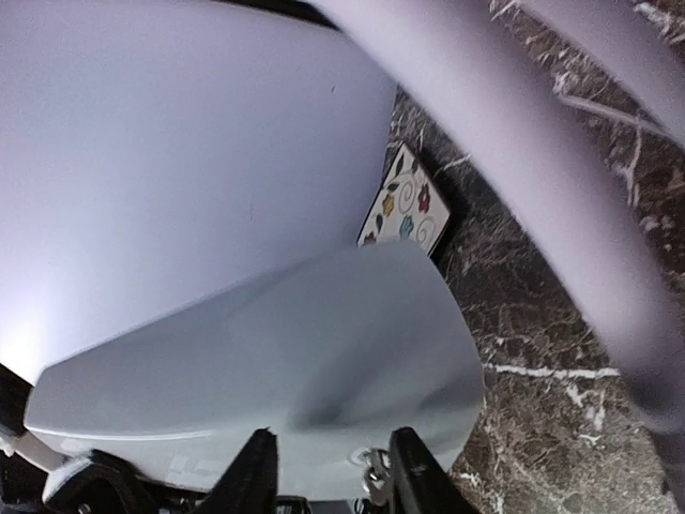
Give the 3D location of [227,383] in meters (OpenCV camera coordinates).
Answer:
(-0.035, 0.042, 0.114)

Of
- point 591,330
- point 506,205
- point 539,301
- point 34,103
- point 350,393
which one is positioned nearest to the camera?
point 350,393

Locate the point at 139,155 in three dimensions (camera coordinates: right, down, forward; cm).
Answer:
(-34.4, -18.2, 57.5)

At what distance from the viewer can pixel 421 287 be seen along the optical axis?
12.7 cm

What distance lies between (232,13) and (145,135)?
29.8 centimetres

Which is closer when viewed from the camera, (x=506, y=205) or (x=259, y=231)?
(x=506, y=205)

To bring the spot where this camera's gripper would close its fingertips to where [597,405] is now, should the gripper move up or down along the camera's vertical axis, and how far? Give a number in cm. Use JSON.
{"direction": "down", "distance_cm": 4.9}

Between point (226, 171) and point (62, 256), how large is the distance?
34.8 cm

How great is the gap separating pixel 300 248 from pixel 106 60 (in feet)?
1.74

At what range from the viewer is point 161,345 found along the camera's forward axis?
136 millimetres

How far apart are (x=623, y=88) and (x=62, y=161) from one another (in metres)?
0.79

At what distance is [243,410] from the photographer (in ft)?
0.35

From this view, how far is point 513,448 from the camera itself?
0.836ft

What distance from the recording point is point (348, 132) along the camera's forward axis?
0.68 m

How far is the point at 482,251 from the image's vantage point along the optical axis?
35.4 cm

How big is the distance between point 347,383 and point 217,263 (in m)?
0.57

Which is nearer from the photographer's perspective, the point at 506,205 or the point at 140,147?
the point at 506,205

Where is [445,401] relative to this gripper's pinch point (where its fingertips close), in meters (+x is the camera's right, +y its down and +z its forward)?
(0.033, -0.009, 0.007)

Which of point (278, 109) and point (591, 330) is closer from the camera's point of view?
point (591, 330)

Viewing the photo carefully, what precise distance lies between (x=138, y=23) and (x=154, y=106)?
19.3 cm

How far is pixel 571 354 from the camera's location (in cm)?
22.7

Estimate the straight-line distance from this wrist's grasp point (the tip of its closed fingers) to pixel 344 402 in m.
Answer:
0.01

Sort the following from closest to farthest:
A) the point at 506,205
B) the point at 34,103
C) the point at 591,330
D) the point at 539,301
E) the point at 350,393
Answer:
the point at 350,393
the point at 591,330
the point at 539,301
the point at 506,205
the point at 34,103

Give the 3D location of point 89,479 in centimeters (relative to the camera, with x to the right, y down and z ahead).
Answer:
(-10.9, 9.9, 11.8)

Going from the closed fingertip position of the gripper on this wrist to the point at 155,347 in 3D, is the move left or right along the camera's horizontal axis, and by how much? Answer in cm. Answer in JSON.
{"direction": "left", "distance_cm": 7.3}

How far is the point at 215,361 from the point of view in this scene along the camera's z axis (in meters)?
0.12

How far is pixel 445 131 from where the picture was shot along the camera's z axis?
1.502 feet
